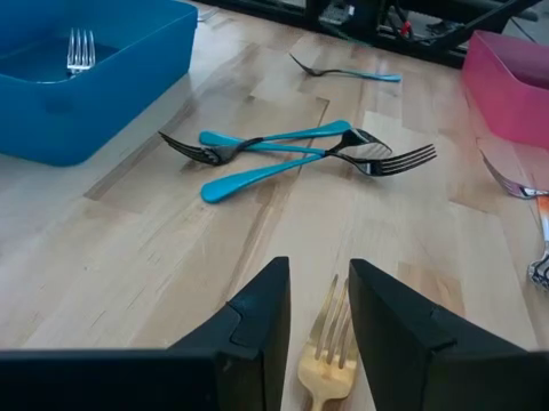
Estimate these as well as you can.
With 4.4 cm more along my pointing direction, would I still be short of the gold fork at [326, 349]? Yep.
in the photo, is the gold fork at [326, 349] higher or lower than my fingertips Lower.
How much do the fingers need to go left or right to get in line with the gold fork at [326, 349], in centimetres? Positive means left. -1.1
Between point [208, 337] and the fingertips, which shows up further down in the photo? Point [208, 337].
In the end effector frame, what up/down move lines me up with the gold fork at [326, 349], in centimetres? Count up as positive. -8.2
